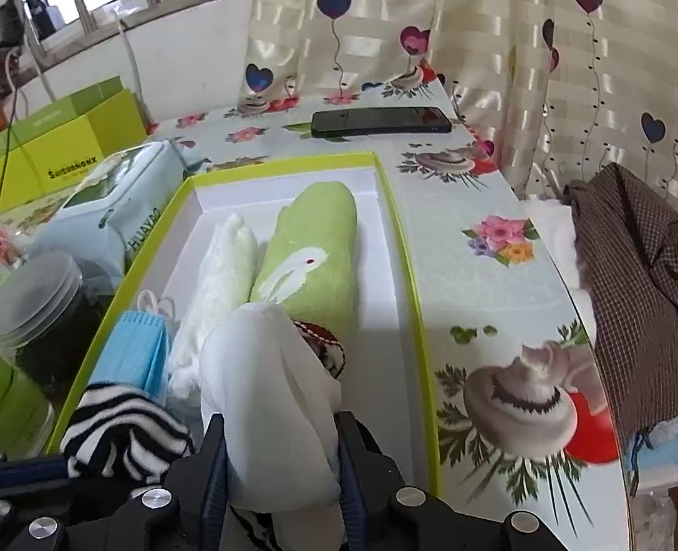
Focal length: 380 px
the spot at pixel (204, 472) compared to the striped sock at (125, 433), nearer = spot at pixel (204, 472)
the flower-print table at (486, 287) z-depth (cm) = 21.3
the spot at pixel (331, 7) vs the white sock at (267, 394) nearer camera = white sock at (267, 394)
the spot at pixel (60, 360) vs the spot at pixel (434, 538) nearer camera = spot at pixel (434, 538)
range the white sock at (267, 394) to the flower-print table at (486, 287) (cm) = 15.9
closer to camera (the spot at pixel (93, 380) vs the spot at pixel (538, 189)) = spot at pixel (93, 380)
the spot at pixel (302, 110) z-depth (cm) = 52.7
